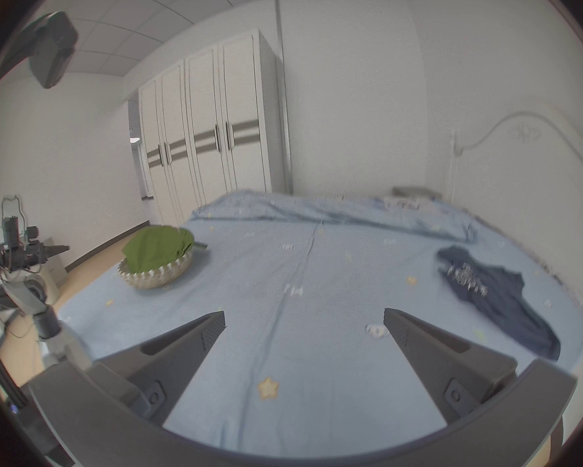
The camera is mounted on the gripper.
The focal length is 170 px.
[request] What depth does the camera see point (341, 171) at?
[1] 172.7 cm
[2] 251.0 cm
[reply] [1] 172.7 cm
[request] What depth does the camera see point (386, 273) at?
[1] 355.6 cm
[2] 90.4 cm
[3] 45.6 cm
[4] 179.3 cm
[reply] [3] 45.6 cm
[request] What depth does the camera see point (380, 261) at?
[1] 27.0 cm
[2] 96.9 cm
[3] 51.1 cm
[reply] [3] 51.1 cm
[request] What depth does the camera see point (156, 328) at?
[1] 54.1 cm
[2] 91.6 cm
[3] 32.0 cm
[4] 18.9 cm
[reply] [3] 32.0 cm
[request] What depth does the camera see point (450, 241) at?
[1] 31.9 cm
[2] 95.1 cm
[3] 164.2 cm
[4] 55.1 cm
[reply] [4] 55.1 cm
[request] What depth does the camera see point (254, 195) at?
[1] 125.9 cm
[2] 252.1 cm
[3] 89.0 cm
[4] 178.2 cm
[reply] [1] 125.9 cm
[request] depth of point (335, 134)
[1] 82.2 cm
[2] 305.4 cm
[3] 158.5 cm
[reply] [3] 158.5 cm
